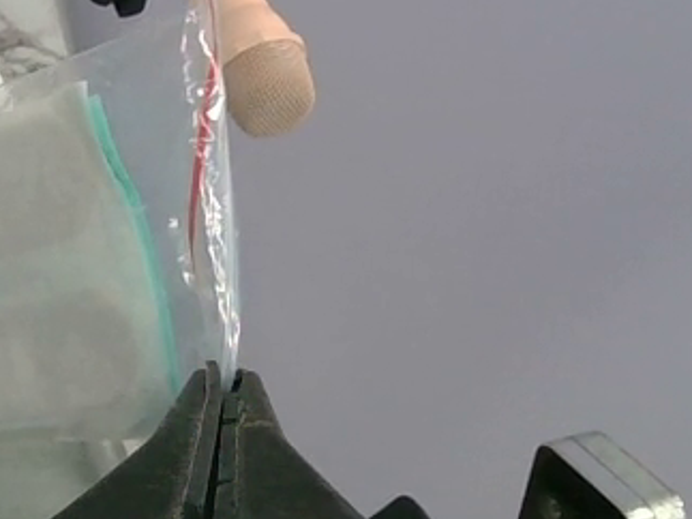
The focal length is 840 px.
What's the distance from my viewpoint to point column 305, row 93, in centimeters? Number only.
40.6
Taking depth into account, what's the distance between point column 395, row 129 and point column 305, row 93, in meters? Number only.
0.234
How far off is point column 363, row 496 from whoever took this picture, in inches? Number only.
26.3
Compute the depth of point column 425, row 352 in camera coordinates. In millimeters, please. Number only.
640
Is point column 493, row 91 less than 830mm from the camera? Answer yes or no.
yes
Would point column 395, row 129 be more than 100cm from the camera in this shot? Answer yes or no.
no
